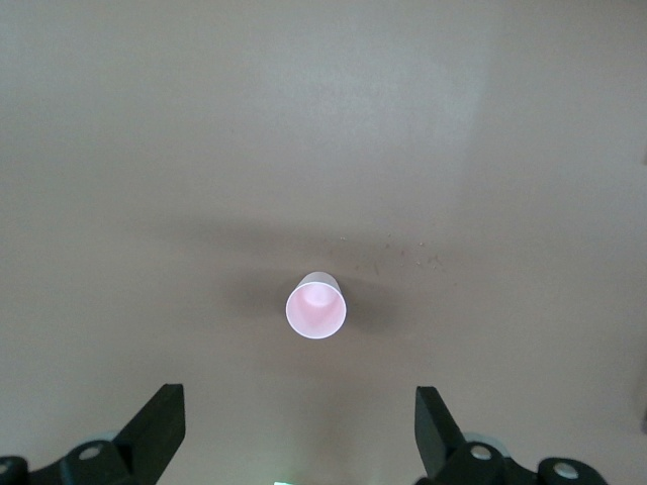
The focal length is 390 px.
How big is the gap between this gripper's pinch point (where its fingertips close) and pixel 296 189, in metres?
0.405

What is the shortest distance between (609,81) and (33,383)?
94.9cm

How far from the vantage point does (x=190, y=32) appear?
49.8cm

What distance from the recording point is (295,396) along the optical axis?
2.034 ft

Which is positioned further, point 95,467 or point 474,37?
point 474,37

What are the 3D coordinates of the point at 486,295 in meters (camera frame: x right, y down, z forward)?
(0.235, 0.071, 0.572)

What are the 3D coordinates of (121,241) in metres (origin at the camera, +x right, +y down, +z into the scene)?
(-0.297, -0.007, 0.566)

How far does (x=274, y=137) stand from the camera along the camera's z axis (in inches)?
20.72

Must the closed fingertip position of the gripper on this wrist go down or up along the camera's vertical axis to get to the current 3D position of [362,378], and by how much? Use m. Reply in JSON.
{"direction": "down", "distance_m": 0.143}

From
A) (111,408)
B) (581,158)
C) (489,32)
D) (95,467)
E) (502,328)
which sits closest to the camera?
(95,467)

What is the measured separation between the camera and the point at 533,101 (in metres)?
0.508

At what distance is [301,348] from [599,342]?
1.479 ft

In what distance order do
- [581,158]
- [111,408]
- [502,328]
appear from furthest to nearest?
[111,408], [502,328], [581,158]

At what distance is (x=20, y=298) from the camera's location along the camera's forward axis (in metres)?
0.591

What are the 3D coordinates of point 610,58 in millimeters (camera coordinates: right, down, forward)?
(359, -240, 493)

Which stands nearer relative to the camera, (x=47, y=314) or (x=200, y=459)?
(x=47, y=314)

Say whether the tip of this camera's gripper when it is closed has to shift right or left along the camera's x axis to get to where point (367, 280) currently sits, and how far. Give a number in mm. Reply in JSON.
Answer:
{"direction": "right", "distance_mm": 70}

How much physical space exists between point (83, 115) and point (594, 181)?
0.701m

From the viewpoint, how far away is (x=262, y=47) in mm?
500

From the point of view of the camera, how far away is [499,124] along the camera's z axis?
20.29 inches

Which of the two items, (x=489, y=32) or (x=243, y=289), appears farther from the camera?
(x=243, y=289)

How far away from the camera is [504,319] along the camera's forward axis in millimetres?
581

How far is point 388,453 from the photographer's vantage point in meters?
0.640

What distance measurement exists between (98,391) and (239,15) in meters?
0.601

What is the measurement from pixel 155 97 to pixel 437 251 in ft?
1.438

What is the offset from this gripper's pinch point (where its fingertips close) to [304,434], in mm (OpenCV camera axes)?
(-25, 245, 472)

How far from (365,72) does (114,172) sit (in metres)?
0.368
